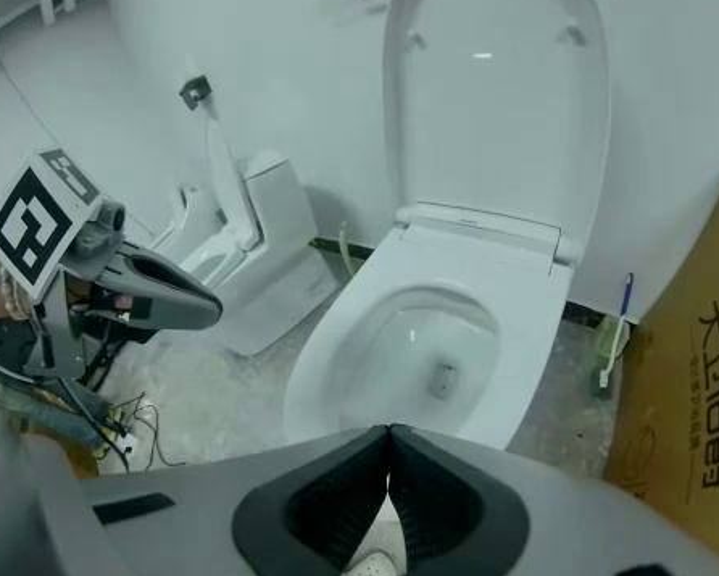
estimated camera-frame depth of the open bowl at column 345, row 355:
0.41m
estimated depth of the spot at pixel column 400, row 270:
0.45m
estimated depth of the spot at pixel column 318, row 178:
1.00m
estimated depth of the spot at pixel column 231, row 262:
0.78m
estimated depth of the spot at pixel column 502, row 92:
0.29m
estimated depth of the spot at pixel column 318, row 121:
0.80m
